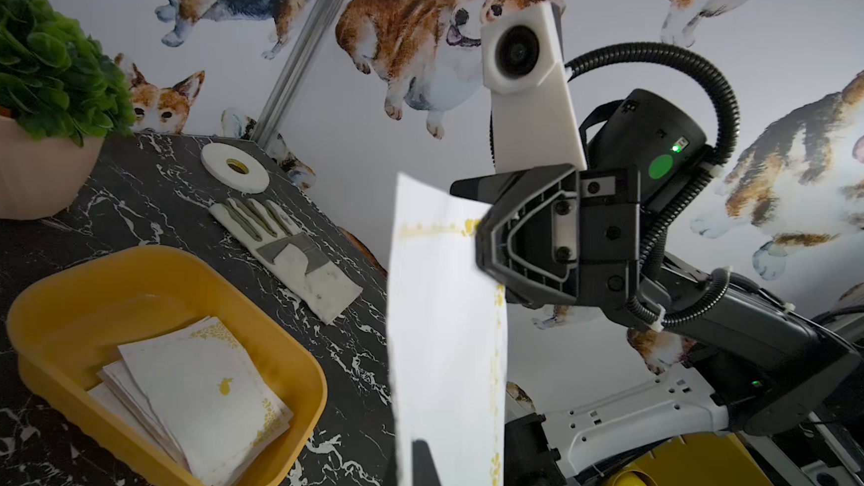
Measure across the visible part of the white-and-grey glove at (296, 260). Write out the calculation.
Actual size ≈ 25.4 cm
Endpoints: (233, 198), (345, 308)
Apparent size = √((345 − 233)² + (308 − 198)²) = 157 px
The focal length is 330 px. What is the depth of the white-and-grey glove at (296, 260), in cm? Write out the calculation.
Depth = focal length × actual size / apparent size = 330 × 25.4 / 157 = 53.4 cm
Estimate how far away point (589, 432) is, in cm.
40.8
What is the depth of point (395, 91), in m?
0.681
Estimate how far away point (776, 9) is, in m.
0.481
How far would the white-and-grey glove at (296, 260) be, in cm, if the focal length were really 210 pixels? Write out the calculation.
Depth = focal length × actual size / apparent size = 210 × 25.4 / 157 = 34.0 cm
